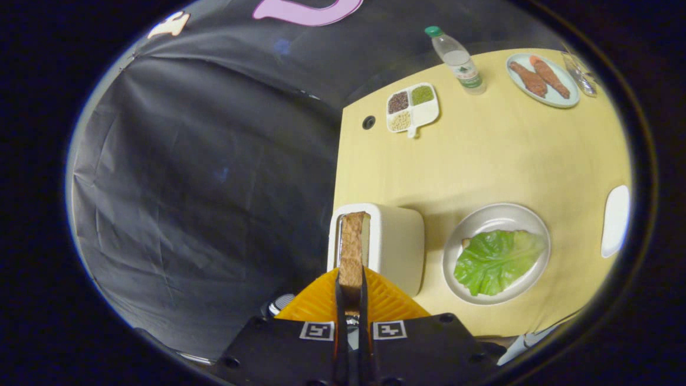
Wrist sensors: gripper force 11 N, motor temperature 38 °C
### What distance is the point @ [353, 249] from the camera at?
The point @ [353, 249] sits about 13.0 cm away.

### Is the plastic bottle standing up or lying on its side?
Standing up

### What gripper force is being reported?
11 N

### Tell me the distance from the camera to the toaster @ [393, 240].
Roughly 27.8 cm.

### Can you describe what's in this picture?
A gripper with yellow fingers holds a slice of bread at a white toaster on a light wooden table, with a plate of lettuce, a divided dish, a bottle and another plate of food nearby.

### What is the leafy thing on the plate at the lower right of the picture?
It is a green lettuce leaf.

